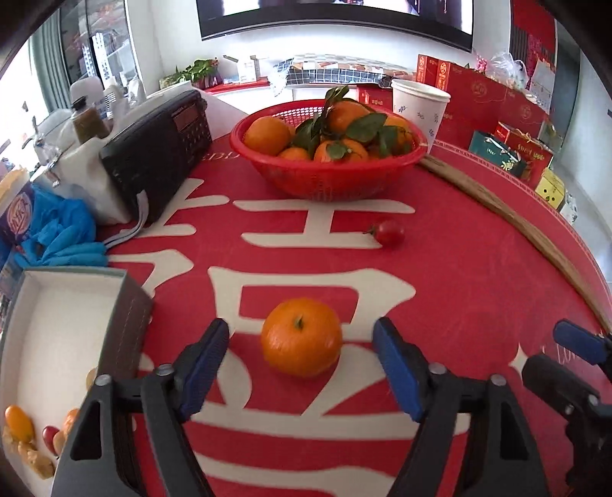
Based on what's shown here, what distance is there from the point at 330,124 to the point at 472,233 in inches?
5.76

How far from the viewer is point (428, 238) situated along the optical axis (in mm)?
158

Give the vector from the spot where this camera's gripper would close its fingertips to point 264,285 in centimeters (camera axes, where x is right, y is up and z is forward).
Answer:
(-2.2, 2.0, 1.2)

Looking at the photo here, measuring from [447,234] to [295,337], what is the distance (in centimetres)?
14.6

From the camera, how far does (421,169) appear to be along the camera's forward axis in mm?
217

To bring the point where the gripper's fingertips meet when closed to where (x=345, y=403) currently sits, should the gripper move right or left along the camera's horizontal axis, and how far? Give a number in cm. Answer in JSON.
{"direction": "right", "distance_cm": 2.2}

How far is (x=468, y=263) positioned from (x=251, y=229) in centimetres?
16.6

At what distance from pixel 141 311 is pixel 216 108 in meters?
0.28

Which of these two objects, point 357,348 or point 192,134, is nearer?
point 357,348

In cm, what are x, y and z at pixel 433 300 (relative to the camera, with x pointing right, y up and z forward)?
(8.3, -2.4, 12.8)

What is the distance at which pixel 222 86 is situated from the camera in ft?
3.90

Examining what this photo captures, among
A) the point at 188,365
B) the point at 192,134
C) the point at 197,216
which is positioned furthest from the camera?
the point at 192,134

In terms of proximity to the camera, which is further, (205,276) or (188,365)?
(205,276)

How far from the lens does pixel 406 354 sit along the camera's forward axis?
0.08 meters

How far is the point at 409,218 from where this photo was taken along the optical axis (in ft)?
0.56

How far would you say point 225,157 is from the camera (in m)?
0.25

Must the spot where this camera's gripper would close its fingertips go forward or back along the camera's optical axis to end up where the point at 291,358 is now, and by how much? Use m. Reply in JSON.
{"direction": "back", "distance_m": 0.040}

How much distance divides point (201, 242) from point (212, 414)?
12.1 cm

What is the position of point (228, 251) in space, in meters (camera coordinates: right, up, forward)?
(-0.051, 0.007, 0.160)

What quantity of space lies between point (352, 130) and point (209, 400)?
19.2cm

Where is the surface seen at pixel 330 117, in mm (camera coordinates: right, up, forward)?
(22, 105, 148)

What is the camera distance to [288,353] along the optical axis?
0.09 m

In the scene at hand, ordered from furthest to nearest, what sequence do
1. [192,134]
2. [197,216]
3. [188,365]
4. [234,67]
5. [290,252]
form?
[234,67]
[192,134]
[197,216]
[290,252]
[188,365]

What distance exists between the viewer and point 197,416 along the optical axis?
0.311ft

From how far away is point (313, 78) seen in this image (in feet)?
3.32

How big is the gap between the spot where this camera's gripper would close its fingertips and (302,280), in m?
0.03

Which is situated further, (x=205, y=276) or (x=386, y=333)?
(x=205, y=276)
